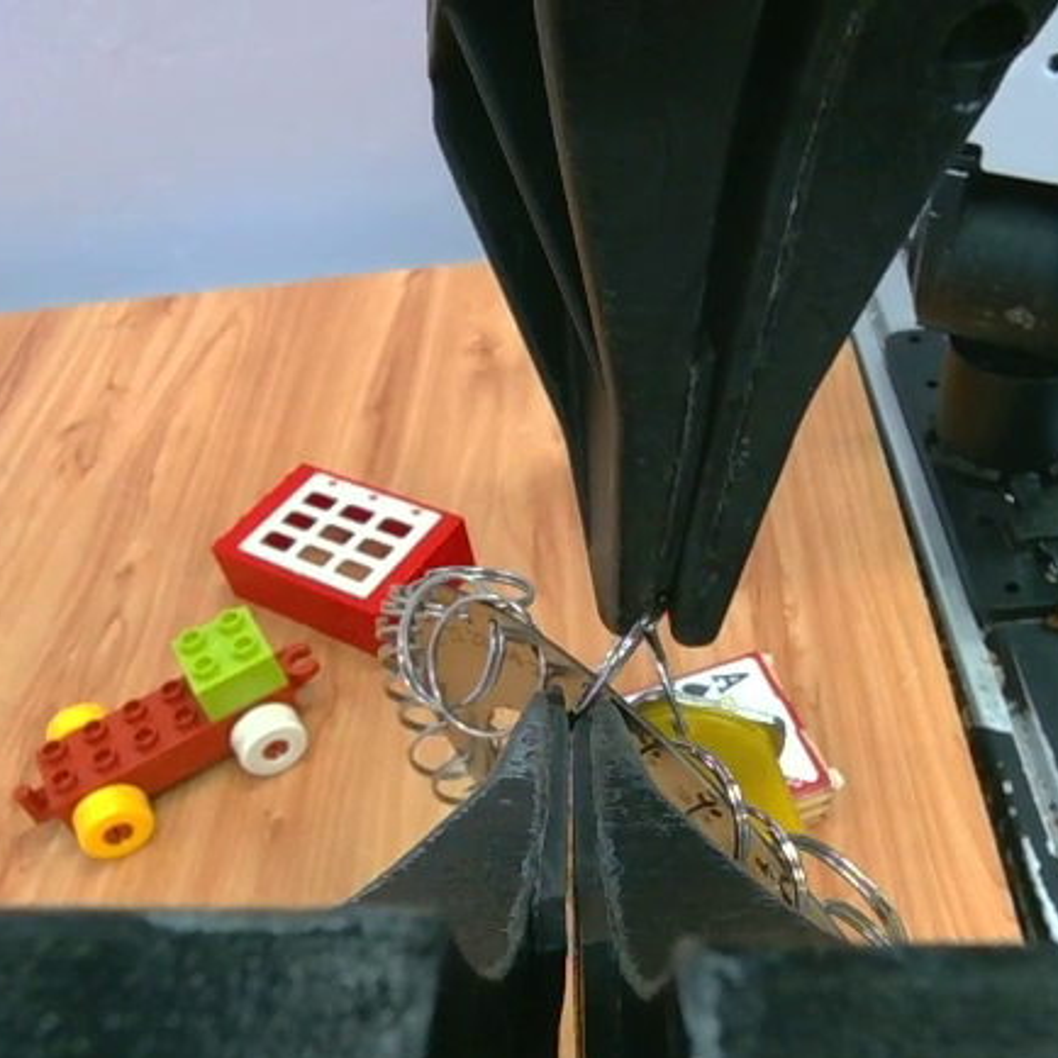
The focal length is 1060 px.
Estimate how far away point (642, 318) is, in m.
0.104
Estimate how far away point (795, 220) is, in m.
0.099
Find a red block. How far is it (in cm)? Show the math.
Pixel: (332, 542)
Edges: (311, 628), (370, 487)
Size in the image = √((370 - 311)² + (628 - 487)²) = 153 px
Real size ≈ 7.0 cm
Distance = focal length · real size / size in the image = 1060 · 7.0 / 153 = 48.5 cm
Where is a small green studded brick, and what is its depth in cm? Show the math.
Pixel: (232, 669)
Edges: (188, 684), (267, 641)
Size in the image = √((267 - 188)² + (684 - 641)²) = 90 px
Real size ≈ 3.3 cm
Distance = focal length · real size / size in the image = 1060 · 3.3 / 90 = 38.9 cm
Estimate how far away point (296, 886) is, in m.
0.383
